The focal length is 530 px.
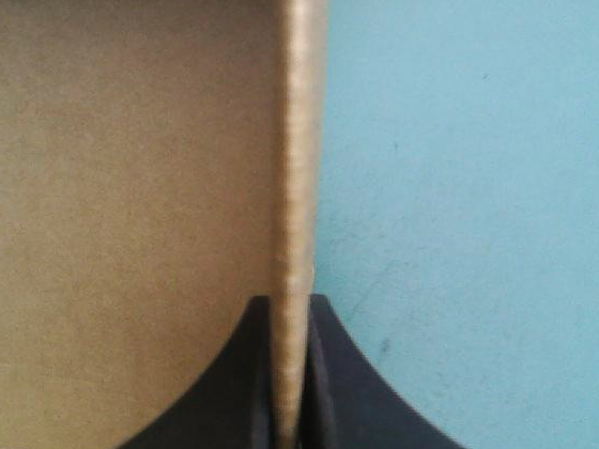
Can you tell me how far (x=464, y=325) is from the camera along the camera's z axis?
0.38 meters

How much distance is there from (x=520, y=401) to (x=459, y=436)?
0.05 m

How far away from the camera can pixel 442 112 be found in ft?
1.32

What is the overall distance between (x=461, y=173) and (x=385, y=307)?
0.374 feet

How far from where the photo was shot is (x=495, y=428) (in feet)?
1.19

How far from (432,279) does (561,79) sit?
183 mm

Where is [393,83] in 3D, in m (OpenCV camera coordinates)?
(0.073, -0.110, 0.409)

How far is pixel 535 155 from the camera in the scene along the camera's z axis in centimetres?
39.6

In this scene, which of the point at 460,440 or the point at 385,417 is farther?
the point at 460,440

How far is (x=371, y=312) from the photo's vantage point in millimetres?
379

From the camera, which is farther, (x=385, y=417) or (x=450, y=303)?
(x=450, y=303)

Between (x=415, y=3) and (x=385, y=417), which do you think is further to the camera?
(x=415, y=3)

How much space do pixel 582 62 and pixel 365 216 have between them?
205 millimetres

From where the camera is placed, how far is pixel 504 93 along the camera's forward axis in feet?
1.33

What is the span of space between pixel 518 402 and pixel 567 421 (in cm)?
3.3

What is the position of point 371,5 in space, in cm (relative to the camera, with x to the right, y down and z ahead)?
(5.8, -17.7, 42.1)

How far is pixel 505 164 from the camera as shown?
39.6 cm

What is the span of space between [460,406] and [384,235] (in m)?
0.12

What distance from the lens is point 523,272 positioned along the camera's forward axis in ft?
1.25

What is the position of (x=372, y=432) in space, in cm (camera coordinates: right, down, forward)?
(0.9, 2.7, 7.1)

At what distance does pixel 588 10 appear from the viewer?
16.34 inches
